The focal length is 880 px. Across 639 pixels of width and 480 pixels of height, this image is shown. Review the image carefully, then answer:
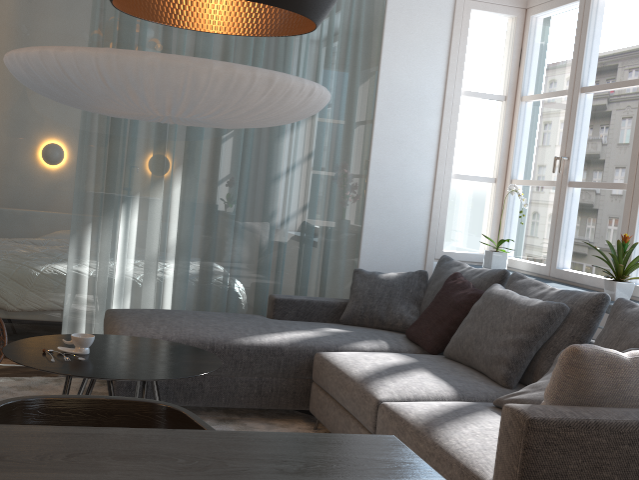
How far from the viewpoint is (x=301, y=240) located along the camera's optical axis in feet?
18.1

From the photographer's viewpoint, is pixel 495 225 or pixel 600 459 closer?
pixel 600 459

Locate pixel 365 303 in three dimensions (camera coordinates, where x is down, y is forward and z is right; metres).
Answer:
(0.37, 5.08, 0.27)

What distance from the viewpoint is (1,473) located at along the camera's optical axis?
1.44 metres

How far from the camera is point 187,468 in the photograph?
1.56 m

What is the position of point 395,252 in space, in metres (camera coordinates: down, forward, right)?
(0.08, 5.68, 0.49)

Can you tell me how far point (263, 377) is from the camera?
14.2ft

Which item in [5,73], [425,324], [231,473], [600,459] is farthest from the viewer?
[5,73]

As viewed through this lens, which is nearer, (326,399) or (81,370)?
(81,370)

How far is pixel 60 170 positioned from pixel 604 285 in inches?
120

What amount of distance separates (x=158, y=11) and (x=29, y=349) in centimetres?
239

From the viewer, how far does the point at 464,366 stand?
4156mm

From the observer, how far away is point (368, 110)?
556cm

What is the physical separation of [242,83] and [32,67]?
0.86 meters

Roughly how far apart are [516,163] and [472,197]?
1002 cm

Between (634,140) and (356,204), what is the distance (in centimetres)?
173

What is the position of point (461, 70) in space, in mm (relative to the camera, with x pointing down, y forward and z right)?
(-1072, 5693, 902)

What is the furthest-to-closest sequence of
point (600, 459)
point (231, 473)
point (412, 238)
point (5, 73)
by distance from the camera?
point (412, 238)
point (5, 73)
point (600, 459)
point (231, 473)

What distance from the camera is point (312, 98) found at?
3810 mm

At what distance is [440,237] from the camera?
18.9ft

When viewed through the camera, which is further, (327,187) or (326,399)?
(327,187)

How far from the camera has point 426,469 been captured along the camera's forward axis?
5.60 feet

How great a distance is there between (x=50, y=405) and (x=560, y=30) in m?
30.6
